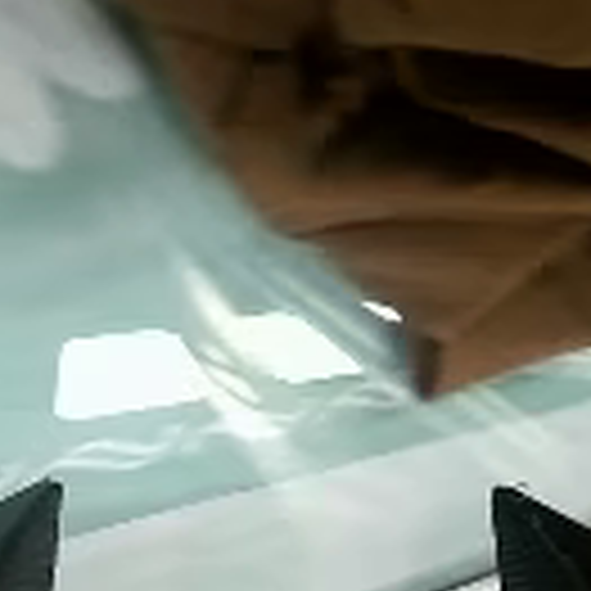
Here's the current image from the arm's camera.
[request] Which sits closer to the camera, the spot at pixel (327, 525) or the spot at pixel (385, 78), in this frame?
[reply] the spot at pixel (385, 78)
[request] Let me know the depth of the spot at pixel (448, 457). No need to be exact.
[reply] 29 cm
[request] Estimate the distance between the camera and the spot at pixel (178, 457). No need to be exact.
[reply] 24 cm
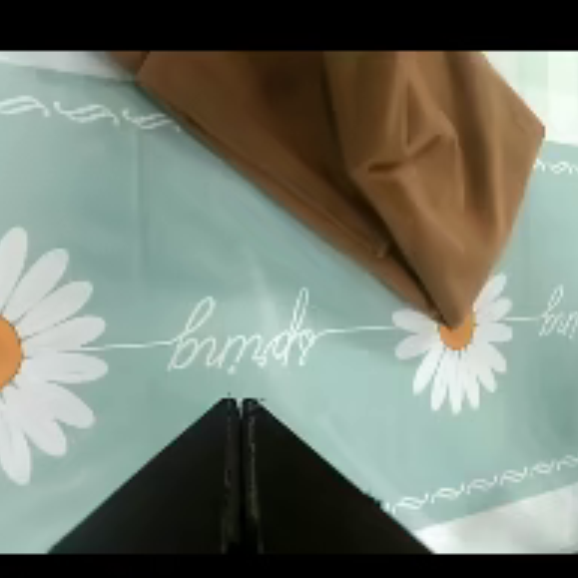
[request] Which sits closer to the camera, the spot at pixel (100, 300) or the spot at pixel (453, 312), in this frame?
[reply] the spot at pixel (100, 300)
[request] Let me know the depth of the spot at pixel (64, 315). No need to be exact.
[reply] 33 cm
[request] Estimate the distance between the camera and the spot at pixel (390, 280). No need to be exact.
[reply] 46 cm
